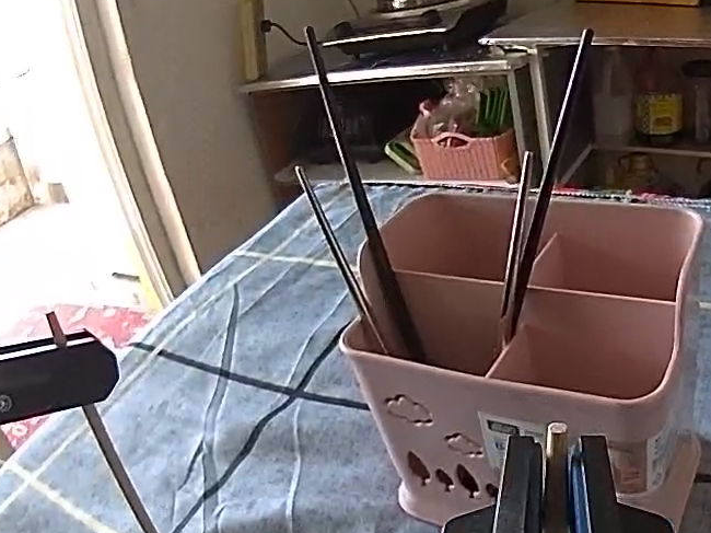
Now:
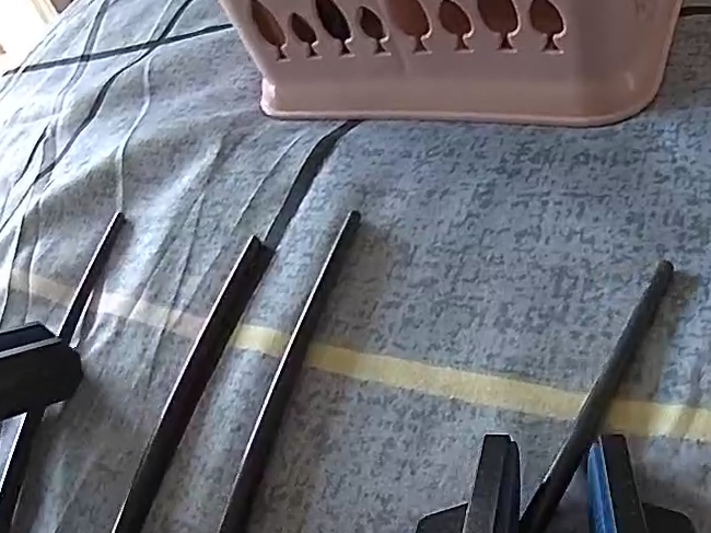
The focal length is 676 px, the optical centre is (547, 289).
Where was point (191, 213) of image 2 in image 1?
out of view
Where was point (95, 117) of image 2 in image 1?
[251, 454]
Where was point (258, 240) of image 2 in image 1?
out of view
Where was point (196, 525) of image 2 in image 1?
out of view
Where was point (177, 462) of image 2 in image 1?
out of view
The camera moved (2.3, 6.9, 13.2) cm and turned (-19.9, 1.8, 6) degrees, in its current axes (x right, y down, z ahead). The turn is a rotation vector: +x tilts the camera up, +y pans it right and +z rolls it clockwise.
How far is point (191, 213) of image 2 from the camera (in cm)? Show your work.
In image 1: out of view, so can't triangulate
Estimated depth: about 19.9 cm
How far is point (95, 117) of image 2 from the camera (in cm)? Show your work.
In image 1: (251, 454)
Lens distortion: too large to triangulate
Estimated depth: about 26.0 cm
